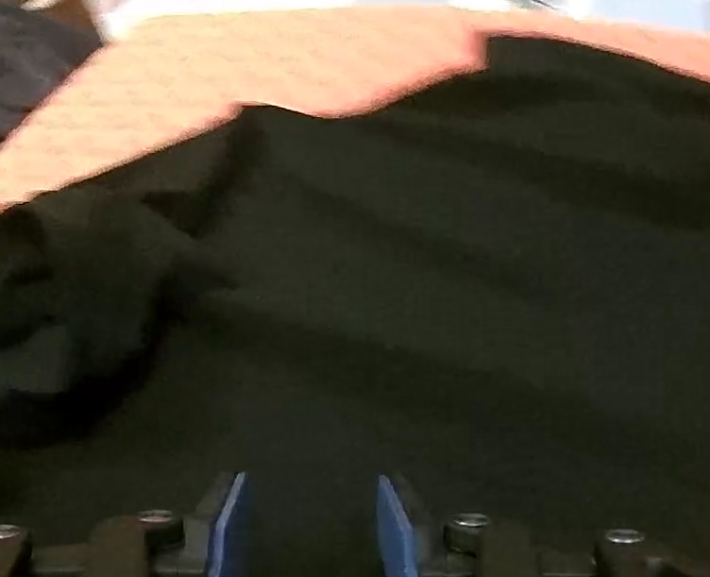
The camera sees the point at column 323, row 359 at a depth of 12 in.
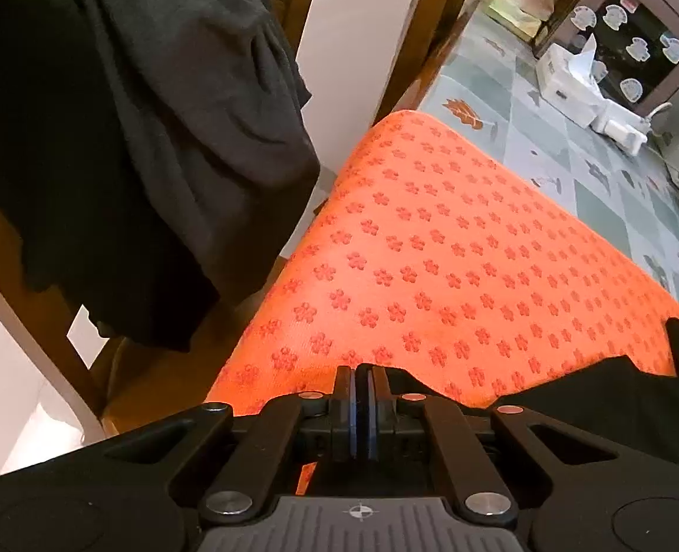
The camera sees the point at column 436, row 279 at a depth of 11 in.
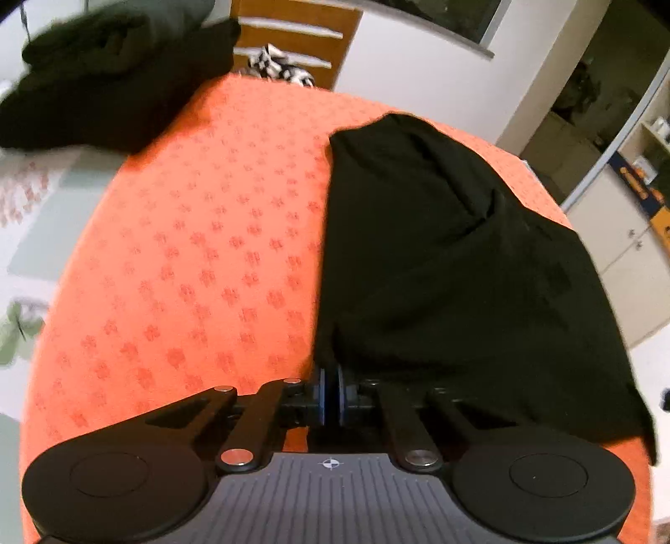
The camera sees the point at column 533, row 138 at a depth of 86 in.
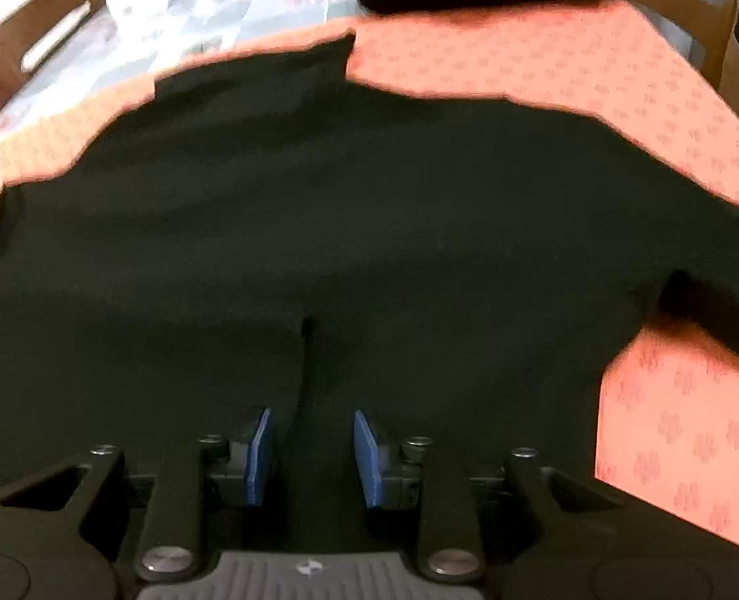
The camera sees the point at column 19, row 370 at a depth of 7 in.
